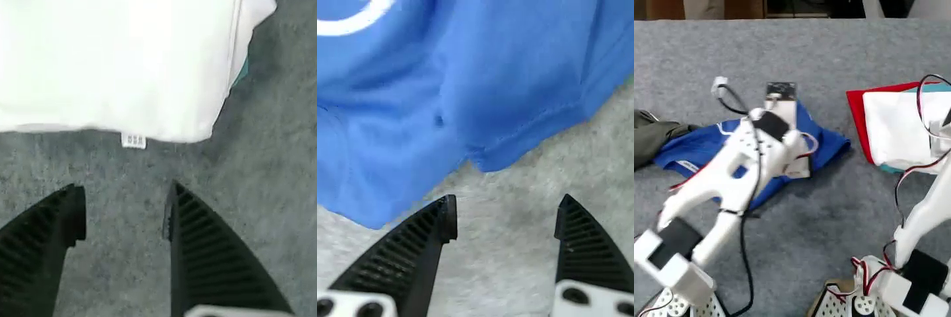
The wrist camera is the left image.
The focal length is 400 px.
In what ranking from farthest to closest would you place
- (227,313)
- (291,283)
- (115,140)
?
(291,283) → (115,140) → (227,313)

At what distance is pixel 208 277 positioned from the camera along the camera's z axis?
0.095m

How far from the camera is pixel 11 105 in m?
0.205

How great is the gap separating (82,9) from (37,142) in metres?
0.100

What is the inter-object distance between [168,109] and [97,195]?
9.1 cm

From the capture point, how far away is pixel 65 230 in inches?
4.69

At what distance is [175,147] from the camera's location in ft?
0.974

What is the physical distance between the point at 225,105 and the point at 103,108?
0.117 meters

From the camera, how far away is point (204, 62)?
9.05 inches

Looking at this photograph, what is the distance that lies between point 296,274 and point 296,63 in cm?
16.7

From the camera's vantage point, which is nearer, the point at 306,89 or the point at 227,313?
the point at 227,313

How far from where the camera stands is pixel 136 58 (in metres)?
0.223

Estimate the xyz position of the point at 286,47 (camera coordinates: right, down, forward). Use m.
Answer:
(0.095, -0.084, 0.310)

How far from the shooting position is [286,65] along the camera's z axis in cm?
31.2

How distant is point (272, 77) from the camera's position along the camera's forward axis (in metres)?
0.311

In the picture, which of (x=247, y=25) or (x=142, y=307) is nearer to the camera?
(x=247, y=25)

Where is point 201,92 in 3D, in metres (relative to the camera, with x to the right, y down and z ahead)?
(0.025, -0.038, 0.235)

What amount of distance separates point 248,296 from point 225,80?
0.165 m

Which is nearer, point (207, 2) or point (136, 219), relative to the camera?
point (207, 2)

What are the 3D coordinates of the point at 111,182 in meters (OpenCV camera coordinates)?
(-0.034, 0.018, 0.288)

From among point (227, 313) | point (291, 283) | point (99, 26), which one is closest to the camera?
point (227, 313)

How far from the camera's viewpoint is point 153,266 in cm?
30.5

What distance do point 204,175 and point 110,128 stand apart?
0.351 feet
